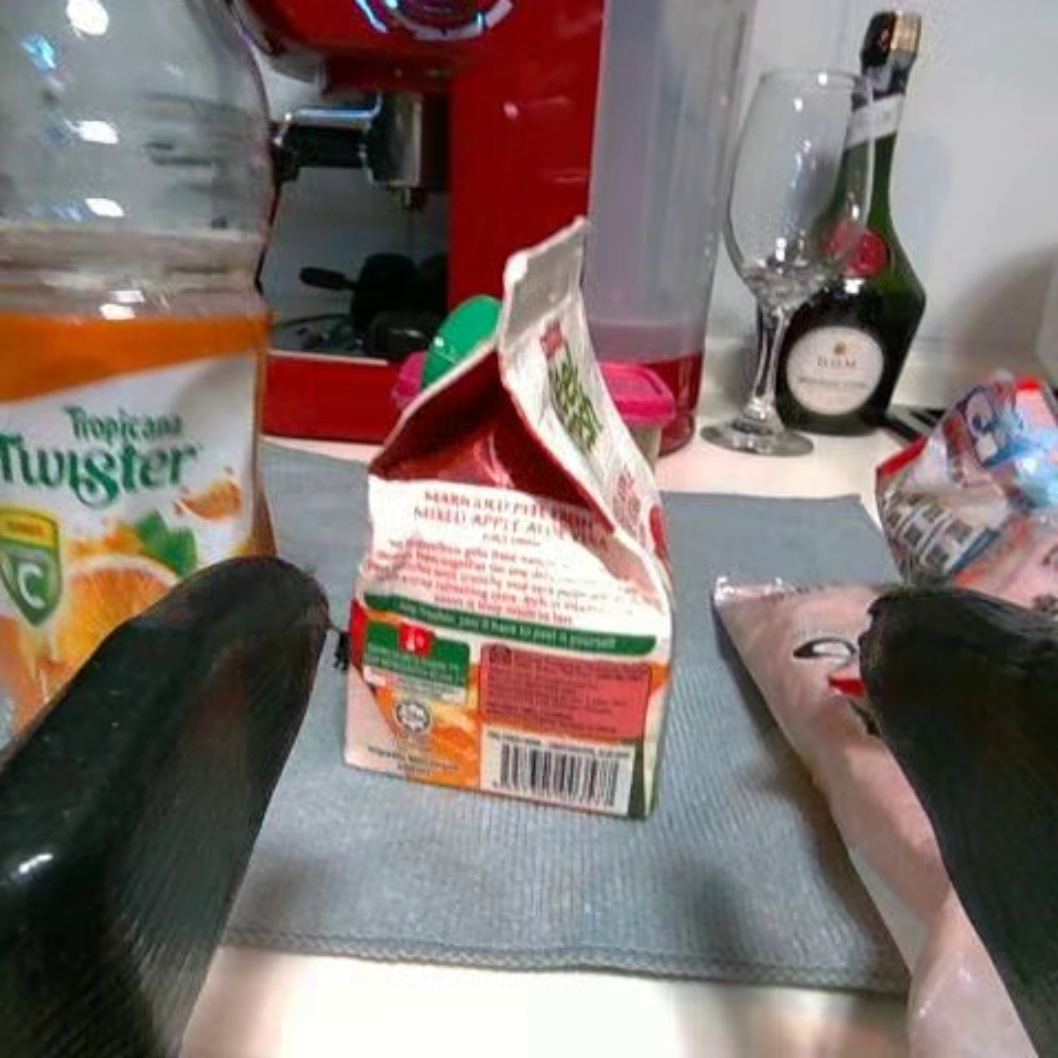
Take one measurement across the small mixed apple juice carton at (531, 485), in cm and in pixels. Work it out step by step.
Actual span: about 11.6 cm
Endpoints: (492, 793), (565, 229)
Span in pixels = sqrt((565 - 492)^2 + (793 - 229)^2) = 569 px
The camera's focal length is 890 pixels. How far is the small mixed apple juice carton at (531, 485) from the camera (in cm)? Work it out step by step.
Depth = focal length * actual span / span in pixels = 890 * 11.6 / 569 = 18.1 cm
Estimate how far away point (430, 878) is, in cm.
16.6
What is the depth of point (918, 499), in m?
0.219
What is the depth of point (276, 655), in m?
0.087
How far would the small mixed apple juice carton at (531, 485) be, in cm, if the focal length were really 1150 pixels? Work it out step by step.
Depth = focal length * actual span / span in pixels = 1150 * 11.6 / 569 = 23.4 cm
